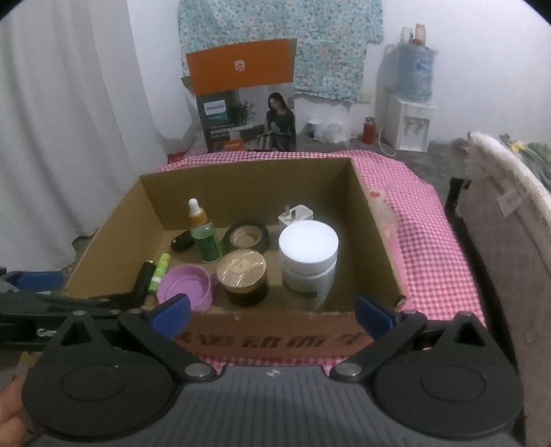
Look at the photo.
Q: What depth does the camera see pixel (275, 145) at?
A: The camera is 117.1 cm from pixel (275, 145).
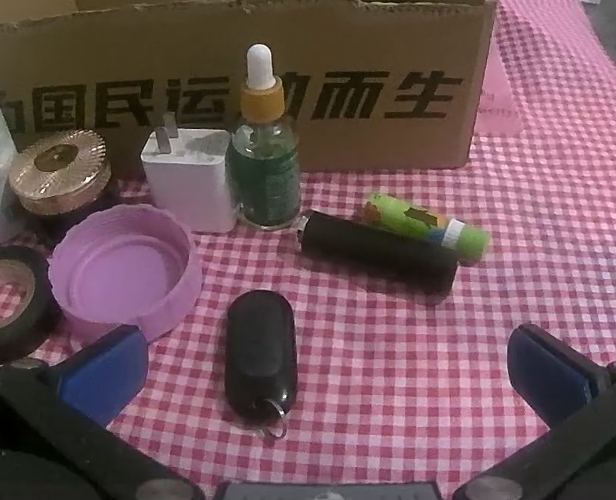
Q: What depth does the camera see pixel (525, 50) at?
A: The camera is 39.1 cm from pixel (525, 50).
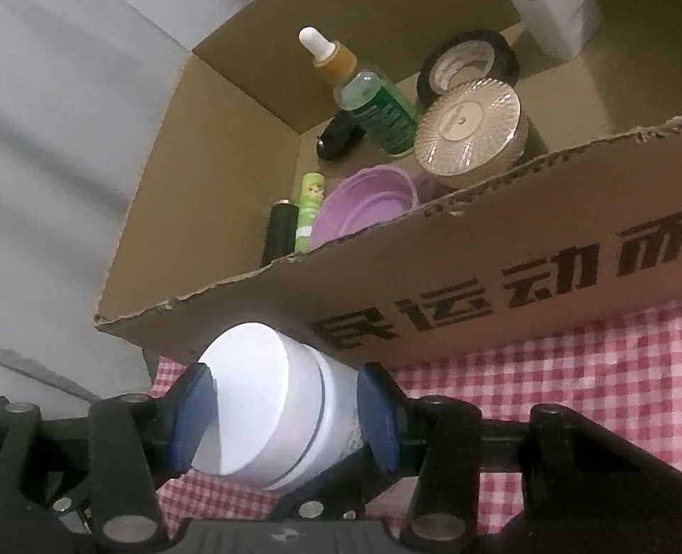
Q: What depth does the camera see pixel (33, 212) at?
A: The camera is 105.7 cm from pixel (33, 212).
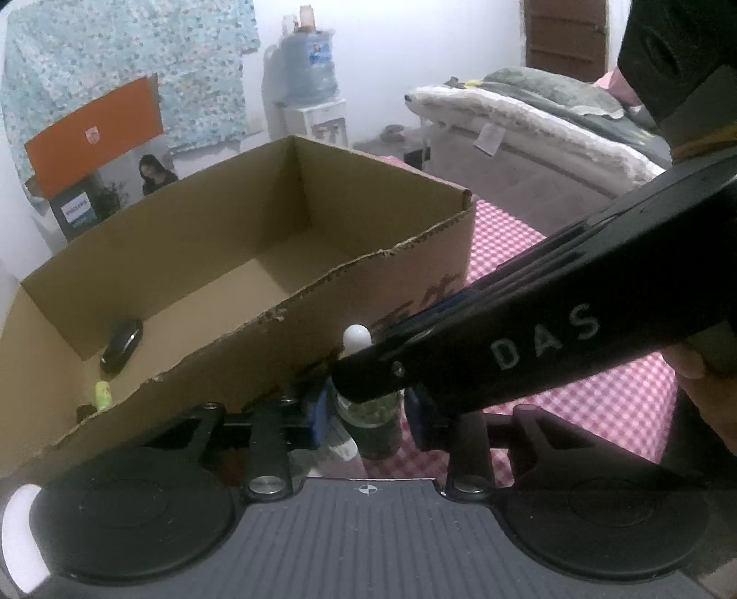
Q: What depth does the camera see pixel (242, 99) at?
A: The camera is 143.4 cm from pixel (242, 99).
